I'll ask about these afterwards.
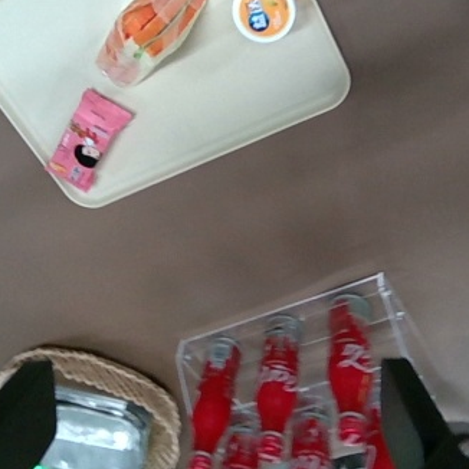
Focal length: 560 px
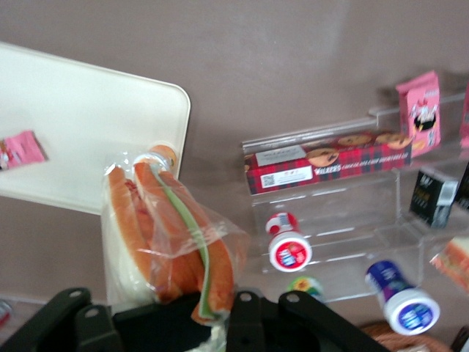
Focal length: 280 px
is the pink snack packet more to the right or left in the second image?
Right.
